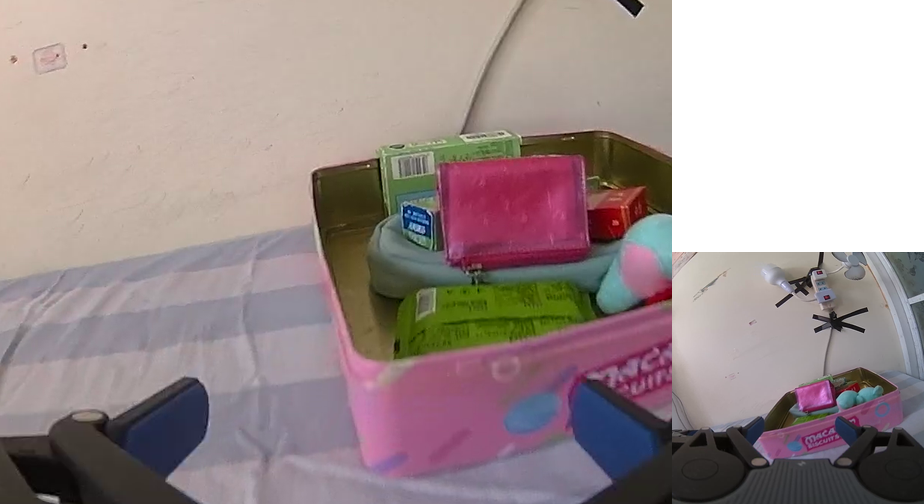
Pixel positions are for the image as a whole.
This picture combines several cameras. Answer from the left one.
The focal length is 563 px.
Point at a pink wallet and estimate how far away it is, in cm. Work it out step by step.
Location: (514, 222)
Edges: (439, 219), (587, 207)
Span in pixels = √((587 − 439)² + (219 − 207)²) = 148 px
Physical span ≈ 9.3 cm
Distance from the camera = focal length × physical span ÷ span in pixels = 563 × 9.3 ÷ 148 = 35.4 cm
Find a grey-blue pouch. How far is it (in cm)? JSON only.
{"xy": [402, 270], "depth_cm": 36.2}
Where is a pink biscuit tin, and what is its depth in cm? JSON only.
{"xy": [551, 394], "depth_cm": 23.6}
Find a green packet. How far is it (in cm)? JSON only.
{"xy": [492, 316], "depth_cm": 30.8}
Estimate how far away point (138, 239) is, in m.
0.496
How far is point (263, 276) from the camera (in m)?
0.439
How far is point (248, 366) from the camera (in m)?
0.336
